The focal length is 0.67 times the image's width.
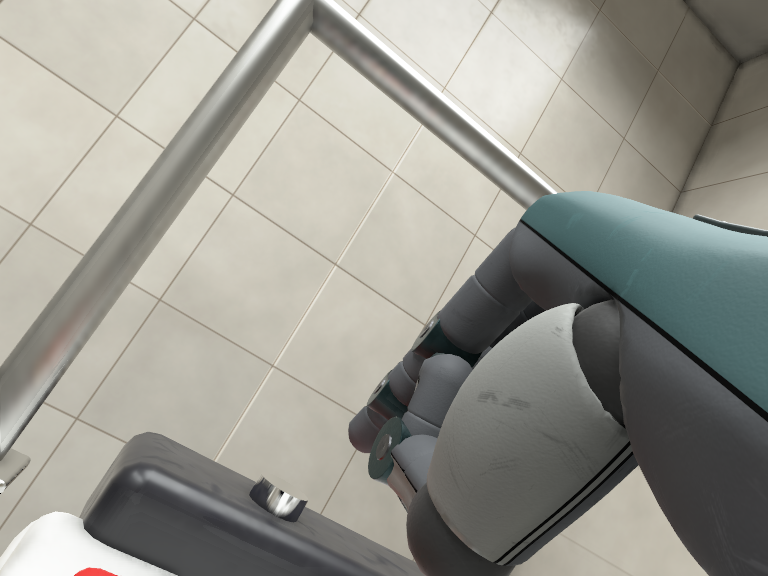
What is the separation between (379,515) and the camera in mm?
1354

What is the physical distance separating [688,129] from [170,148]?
1.990m

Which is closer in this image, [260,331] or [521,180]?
[521,180]

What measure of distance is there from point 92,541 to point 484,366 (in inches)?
13.10

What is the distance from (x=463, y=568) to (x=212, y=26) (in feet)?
4.602

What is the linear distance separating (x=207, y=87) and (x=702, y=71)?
1707mm

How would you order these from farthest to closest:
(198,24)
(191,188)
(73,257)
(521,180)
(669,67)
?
1. (669,67)
2. (198,24)
3. (73,257)
4. (521,180)
5. (191,188)

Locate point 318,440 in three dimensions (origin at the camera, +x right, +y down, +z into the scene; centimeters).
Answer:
(-16.4, 38.2, 130.3)

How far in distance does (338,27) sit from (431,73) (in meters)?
1.206

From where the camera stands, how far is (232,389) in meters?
1.232

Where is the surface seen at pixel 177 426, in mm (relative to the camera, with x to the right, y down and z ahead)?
(-471, 316, 1185)

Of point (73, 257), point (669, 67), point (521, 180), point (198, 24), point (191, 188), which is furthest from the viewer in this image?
point (669, 67)

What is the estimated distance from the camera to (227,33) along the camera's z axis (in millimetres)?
1258

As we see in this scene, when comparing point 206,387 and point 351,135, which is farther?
point 351,135

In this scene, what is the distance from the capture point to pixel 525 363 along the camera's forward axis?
8.4 centimetres

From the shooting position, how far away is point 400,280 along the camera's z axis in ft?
4.596

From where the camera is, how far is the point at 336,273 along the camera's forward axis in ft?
4.383

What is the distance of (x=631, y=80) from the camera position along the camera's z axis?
5.691 feet

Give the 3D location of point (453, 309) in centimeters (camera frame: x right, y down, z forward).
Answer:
(1.9, 0.6, 14.5)

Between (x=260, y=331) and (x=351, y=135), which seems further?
(x=351, y=135)

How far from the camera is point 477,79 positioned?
1.514 meters

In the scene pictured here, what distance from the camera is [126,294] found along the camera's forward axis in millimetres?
1157

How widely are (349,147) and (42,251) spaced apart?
2.440ft
